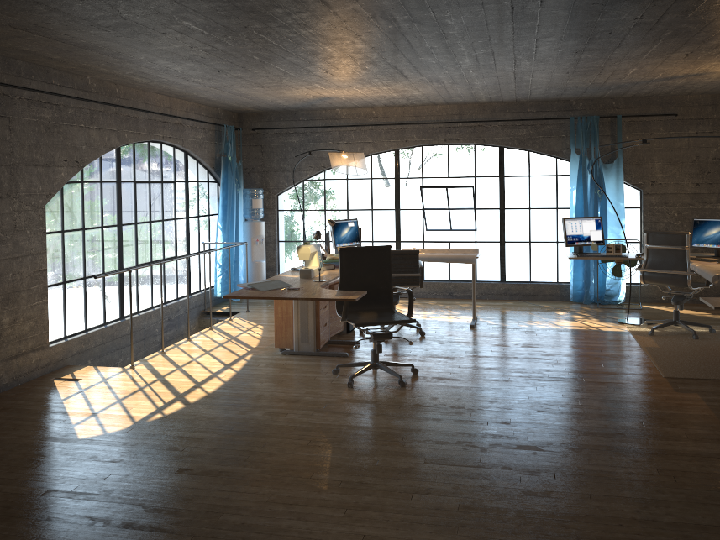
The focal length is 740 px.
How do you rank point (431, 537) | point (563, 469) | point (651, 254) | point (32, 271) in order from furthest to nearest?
point (651, 254), point (32, 271), point (563, 469), point (431, 537)

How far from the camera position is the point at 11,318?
5633mm

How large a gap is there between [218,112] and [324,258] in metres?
3.00

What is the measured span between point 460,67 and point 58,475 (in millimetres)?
4470

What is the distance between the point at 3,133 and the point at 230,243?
12.0 ft

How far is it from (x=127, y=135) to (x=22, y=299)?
7.06 feet

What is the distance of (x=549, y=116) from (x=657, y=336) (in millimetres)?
3246

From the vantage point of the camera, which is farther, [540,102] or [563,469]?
[540,102]

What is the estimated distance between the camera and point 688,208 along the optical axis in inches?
355

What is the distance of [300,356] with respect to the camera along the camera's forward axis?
6616 millimetres

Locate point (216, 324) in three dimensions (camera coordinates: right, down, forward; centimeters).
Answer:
(-157, 59, 815)

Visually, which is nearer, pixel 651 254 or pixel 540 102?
pixel 651 254

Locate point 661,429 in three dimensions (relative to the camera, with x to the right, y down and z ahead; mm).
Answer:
(1820, 956, 4635)

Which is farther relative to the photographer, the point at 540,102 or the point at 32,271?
the point at 540,102

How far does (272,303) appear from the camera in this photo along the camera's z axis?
9519 mm

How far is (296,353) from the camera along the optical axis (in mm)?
6659

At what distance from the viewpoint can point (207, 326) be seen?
8.97 metres

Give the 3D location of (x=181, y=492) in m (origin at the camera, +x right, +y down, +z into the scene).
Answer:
(-0.88, 1.10, 3.76)

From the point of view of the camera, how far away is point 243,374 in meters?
6.00

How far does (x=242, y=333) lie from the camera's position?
763 cm

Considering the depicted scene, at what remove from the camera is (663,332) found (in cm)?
746

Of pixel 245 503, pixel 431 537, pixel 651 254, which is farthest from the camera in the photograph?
pixel 651 254

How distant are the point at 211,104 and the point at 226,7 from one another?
502 cm
